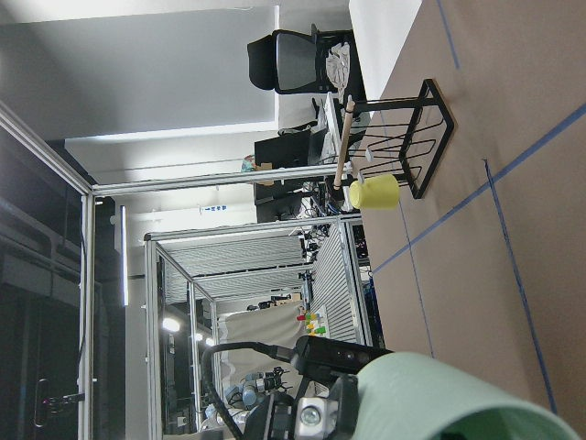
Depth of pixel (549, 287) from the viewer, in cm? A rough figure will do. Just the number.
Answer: 54
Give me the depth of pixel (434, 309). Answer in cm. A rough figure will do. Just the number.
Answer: 92
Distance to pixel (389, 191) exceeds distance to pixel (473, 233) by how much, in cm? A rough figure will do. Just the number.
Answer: 13
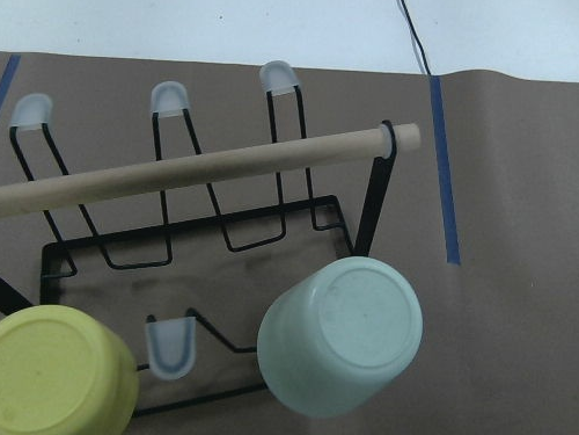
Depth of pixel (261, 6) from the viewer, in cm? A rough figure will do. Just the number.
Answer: 71
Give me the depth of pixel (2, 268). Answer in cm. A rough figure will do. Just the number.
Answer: 42
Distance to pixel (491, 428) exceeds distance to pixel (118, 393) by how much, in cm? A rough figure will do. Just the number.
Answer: 12
